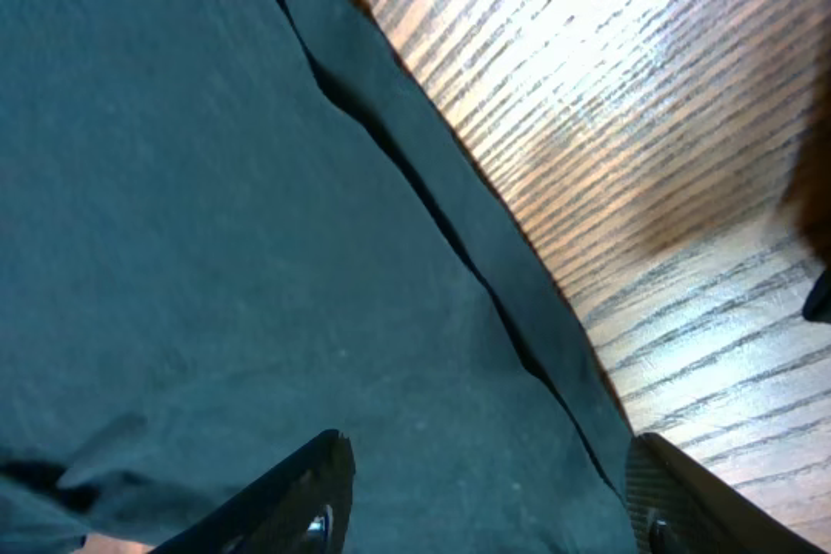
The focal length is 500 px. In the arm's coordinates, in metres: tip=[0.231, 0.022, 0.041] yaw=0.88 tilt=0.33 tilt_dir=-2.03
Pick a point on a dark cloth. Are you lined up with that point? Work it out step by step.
Dark cloth: pixel (274, 279)
Going straight down, the gripper lands at: (547, 318)
Offset right in the picture ≈ -0.095 m
Offset up in the picture ≈ -0.007 m (as if seen from straight overhead; perspective puts the point's pixel above the landing spot)
Picture right, in the arm's axes = (cos(yaw), sin(yaw)) = (cos(0.88), sin(0.88)) = (0.637, 0.771)
Picture up, in the arm's axes = (-sin(yaw), cos(yaw)) = (-0.771, 0.637)
Move = offset right × picture right + offset up × picture up = -0.095 × (0.637, 0.771) + (-0.007) × (-0.771, 0.637) = (-0.055, -0.078) m
Goal = tip + move = (0.231, 0.022) + (-0.055, -0.078) = (0.176, -0.056) m
Distance to move = √((-0.055)² + (-0.078)²) = 0.095 m
Lined up (within 0.02 m)? 0.095 ≥ 0.02, so no
